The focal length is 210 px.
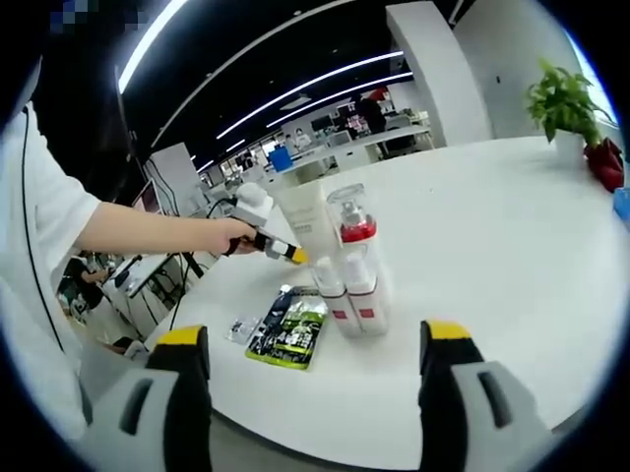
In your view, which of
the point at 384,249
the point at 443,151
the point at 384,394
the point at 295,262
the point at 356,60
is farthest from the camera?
the point at 356,60

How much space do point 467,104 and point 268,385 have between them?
9.798 feet

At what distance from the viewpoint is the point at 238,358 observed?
26.6 centimetres

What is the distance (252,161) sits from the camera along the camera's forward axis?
193.21 inches

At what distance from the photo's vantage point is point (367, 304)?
19.4cm

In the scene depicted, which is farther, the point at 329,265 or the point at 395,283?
the point at 395,283

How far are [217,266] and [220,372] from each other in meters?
0.441

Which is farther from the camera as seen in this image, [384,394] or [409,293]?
[409,293]

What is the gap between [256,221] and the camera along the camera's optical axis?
375mm

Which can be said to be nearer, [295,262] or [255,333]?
[255,333]

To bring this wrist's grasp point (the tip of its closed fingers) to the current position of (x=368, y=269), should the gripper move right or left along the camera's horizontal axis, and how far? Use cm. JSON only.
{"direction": "right", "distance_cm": 4.0}

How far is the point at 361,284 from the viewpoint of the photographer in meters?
0.185

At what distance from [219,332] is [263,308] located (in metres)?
0.105

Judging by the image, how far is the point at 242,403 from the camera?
0.188m

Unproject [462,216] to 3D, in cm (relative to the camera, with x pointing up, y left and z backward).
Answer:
(3.7, -30.5, -34.4)

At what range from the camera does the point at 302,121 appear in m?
4.932

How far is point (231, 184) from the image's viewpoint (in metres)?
3.597

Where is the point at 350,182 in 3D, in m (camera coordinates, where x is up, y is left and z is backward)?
(0.231, -0.166, -0.883)

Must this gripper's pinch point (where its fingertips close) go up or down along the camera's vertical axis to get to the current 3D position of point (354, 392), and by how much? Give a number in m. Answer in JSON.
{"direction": "down", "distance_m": 0.111}

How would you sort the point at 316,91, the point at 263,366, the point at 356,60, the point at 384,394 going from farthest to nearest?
the point at 316,91, the point at 356,60, the point at 263,366, the point at 384,394

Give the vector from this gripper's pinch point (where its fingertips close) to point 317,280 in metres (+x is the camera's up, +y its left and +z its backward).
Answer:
(0.009, 0.007, -0.079)

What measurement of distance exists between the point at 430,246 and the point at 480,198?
0.220 meters

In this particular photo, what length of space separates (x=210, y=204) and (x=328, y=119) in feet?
11.408

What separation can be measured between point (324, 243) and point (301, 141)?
524.5cm

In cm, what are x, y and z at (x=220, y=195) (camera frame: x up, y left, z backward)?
(71.3, 168.1, -342.1)

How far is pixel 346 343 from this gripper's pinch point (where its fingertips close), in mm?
136

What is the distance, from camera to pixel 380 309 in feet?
0.650
